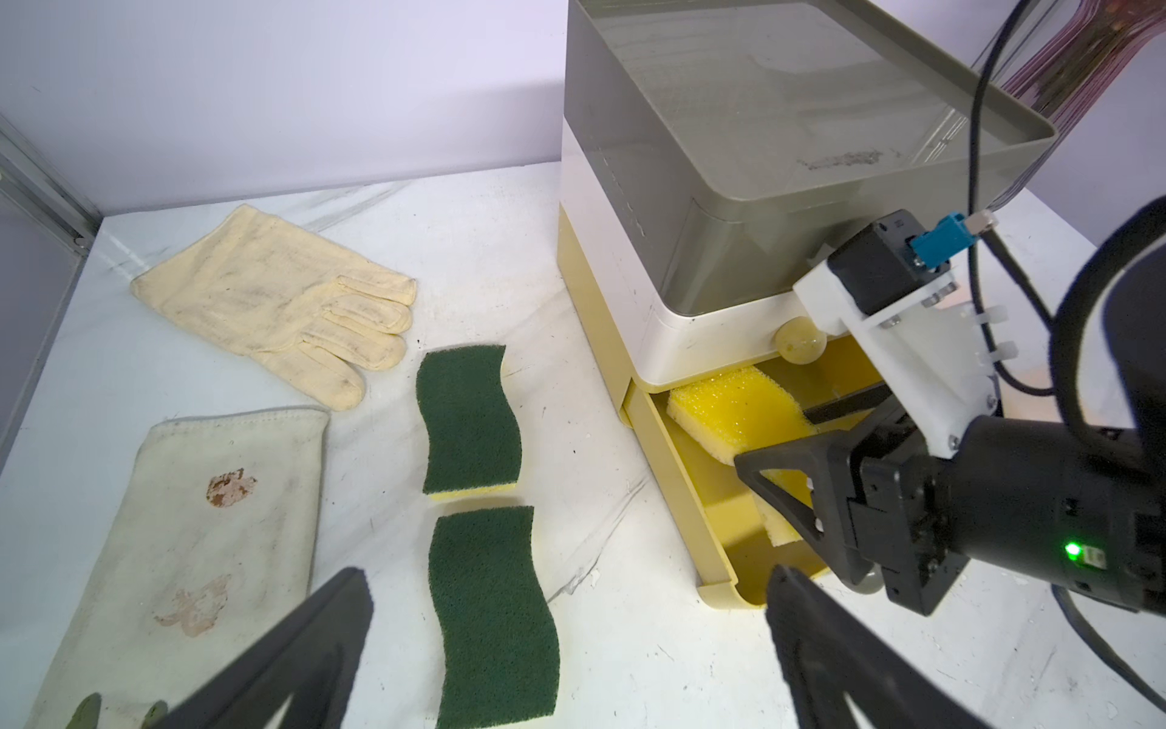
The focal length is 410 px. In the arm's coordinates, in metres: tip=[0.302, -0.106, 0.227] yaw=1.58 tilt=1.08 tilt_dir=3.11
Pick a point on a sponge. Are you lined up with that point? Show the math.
Sponge: at (500, 636)
Going straight down, the gripper lands at: (555, 636)
Offset right in the picture ≈ -0.034 m
Offset up in the picture ≈ -0.001 m
Picture right, in the arm's axes = (cos(yaw), sin(yaw)) = (cos(1.58), sin(1.58)) = (-0.009, 1.000)
Picture up, in the arm's axes = (-sin(yaw), cos(yaw)) = (-1.000, -0.009)
Move = offset right * picture right + offset up * picture up = -0.034 * (-0.009, 1.000) + (-0.001) * (-1.000, -0.009) = (0.001, -0.034) m
Goal = tip + move = (0.302, -0.106) + (0.001, -0.034) = (0.303, -0.140) m
Length of the move = sqrt(0.001^2 + (-0.034)^2) = 0.034 m
Lined up (within 0.02 m)? 0.034 >= 0.02, so no
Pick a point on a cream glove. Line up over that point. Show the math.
Cream glove: at (277, 294)
Going straight down, the gripper lands at: (555, 636)
Offset right in the picture ≈ -0.263 m
Offset up in the picture ≈ 0.251 m
Picture right, in the arm's axes = (cos(yaw), sin(yaw)) = (cos(1.58), sin(1.58)) = (-0.009, 1.000)
Picture up, in the arm's axes = (-sin(yaw), cos(yaw)) = (-1.000, -0.009)
Move = offset right * picture right + offset up * picture up = -0.263 * (-0.009, 1.000) + 0.251 * (-1.000, -0.009) = (-0.249, -0.265) m
Goal = tip + move = (0.302, -0.106) + (-0.249, -0.265) = (0.053, -0.371) m
Length of the move = sqrt((-0.249)^2 + (-0.265)^2) = 0.364 m
Already lined up (within 0.02 m)? 0.364 >= 0.02, so no
